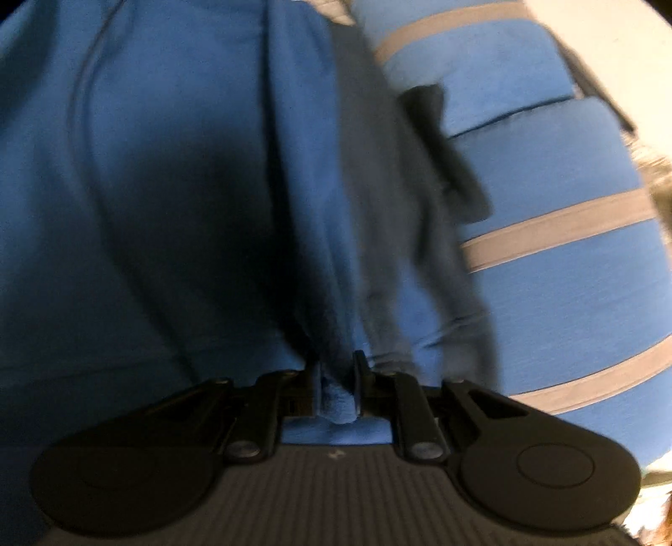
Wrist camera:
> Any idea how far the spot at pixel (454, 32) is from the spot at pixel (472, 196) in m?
roughly 0.304 meters
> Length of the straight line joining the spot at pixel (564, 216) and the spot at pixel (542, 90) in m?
roughly 0.214 meters
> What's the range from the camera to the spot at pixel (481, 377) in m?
roughly 0.332 meters
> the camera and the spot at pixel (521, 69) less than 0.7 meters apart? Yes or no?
yes
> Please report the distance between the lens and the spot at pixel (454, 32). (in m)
roughly 0.359 meters
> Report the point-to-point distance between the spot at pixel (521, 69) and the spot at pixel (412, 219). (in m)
roughly 0.332 meters
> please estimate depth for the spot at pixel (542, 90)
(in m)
roughly 0.339 meters
